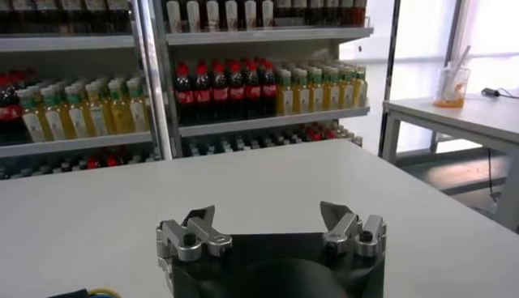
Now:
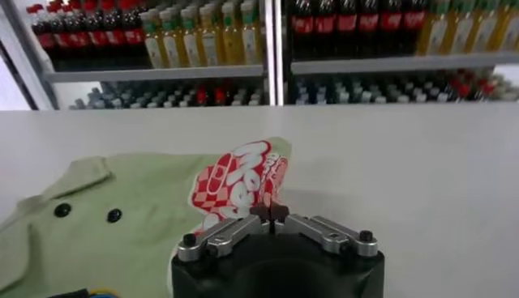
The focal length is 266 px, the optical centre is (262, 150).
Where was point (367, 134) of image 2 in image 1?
[219, 174]
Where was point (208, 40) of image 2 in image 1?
[96, 113]
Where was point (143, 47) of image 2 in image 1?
[20, 122]
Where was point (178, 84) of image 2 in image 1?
[65, 156]
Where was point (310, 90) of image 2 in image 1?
[201, 149]
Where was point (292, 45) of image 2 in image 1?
[178, 113]
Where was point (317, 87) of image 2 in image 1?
[207, 146]
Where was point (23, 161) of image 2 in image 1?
out of view
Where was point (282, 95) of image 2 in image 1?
[172, 155]
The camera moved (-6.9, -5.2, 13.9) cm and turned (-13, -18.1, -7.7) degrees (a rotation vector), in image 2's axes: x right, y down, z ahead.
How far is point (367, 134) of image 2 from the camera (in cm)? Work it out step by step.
Match in image 1: (219, 174)
Lens distortion: small
With the camera's turn undone = (219, 174) rotated by (13, 18.1, 7.7) degrees = (305, 113)
Parallax in x = 305 - 367 = -62 px
Pixels from centre = 305 - 262 = 43 px
Depth = (focal length * move right - pixels from centre * move ahead) / parallax = (266 * (-6.9) - 43 * 13.9) / (-62) = (-1835.4 - 597.7) / (-62) = -2433.1 / (-62) = 39.2 cm
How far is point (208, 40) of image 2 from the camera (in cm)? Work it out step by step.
Match in image 1: (96, 113)
Lens distortion: small
With the camera's turn undone = (96, 113) rotated by (13, 18.1, 7.7) degrees = (199, 42)
Parallax in x = 199 - 208 = -9 px, too small to triangulate
Estimated depth: about 96.3 cm
